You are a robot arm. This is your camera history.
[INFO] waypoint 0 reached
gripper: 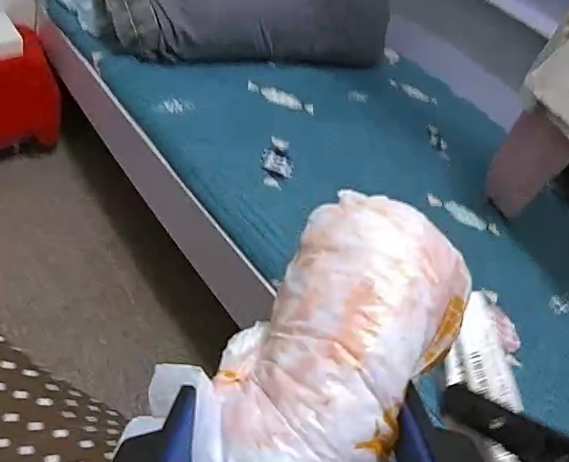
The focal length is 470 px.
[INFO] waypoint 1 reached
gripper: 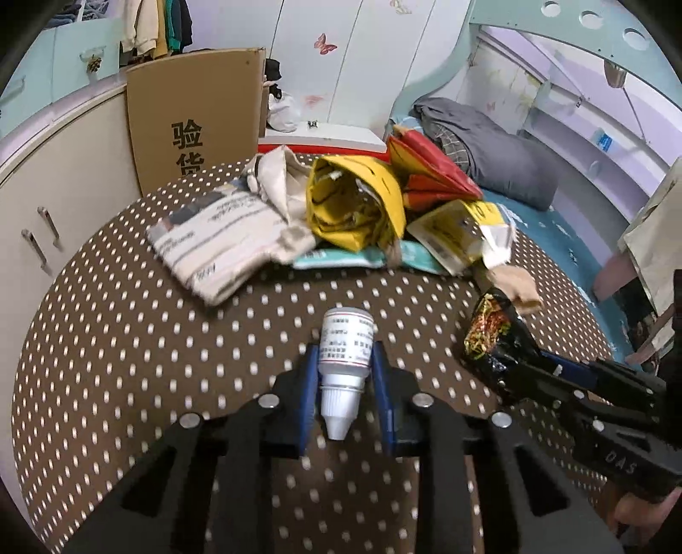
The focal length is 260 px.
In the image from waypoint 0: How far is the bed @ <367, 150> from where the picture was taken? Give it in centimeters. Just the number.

104.6

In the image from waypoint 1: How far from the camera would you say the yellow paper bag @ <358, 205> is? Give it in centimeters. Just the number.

15.6

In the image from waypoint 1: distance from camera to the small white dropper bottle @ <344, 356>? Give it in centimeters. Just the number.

10.8

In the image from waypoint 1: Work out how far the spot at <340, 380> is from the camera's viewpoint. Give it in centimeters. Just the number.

10.7

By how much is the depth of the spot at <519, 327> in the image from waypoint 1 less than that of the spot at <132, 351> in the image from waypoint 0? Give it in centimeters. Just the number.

84.4

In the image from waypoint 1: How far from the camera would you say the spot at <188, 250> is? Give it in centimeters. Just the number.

13.3

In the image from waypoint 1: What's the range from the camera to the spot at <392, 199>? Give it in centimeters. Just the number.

15.1

